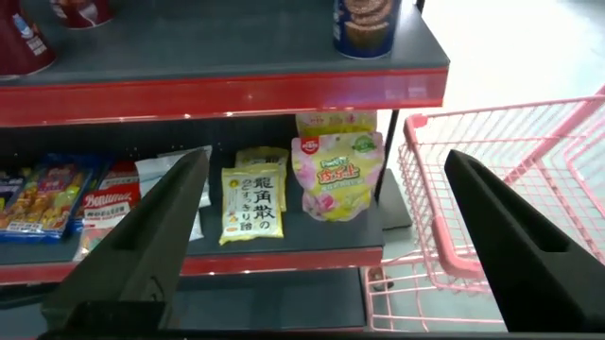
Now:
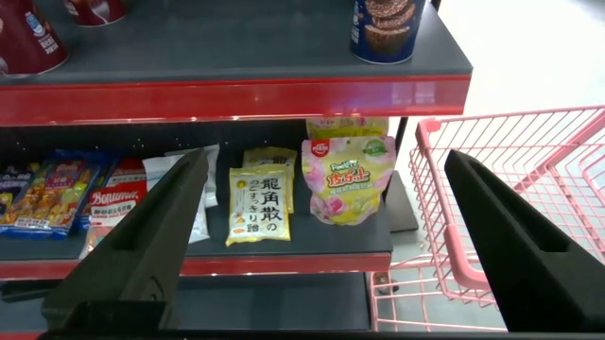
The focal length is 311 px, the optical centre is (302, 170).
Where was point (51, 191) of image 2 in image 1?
[43, 195]
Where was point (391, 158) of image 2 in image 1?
[380, 154]
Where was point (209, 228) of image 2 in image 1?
[202, 227]
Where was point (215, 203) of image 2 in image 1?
[208, 203]
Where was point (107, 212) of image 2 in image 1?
[100, 214]
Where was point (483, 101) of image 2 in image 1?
[473, 98]
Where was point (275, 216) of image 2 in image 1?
[268, 214]
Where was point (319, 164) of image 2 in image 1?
[310, 161]
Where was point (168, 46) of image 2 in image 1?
[156, 47]
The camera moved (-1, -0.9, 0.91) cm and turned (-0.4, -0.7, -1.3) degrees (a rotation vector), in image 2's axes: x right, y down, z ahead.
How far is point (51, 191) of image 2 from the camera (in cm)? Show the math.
Same point in image 1: (43, 195)
Lens distortion: small
Without the rotation = (43, 195) rotated by (0.4, 0.7, 1.3) degrees = (49, 187)
Parallax in y = 187 − 191 = -4 px, too small to triangulate
Depth by eye ≈ 70.2 cm
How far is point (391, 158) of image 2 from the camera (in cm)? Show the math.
Same point in image 1: (380, 154)
Lens distortion: small
Without the rotation = (380, 154) rotated by (0.4, 0.7, 1.3) degrees = (384, 154)
Parallax in x = 384 − 391 = -7 px, too small to triangulate
Depth by eye ≈ 58.1 cm
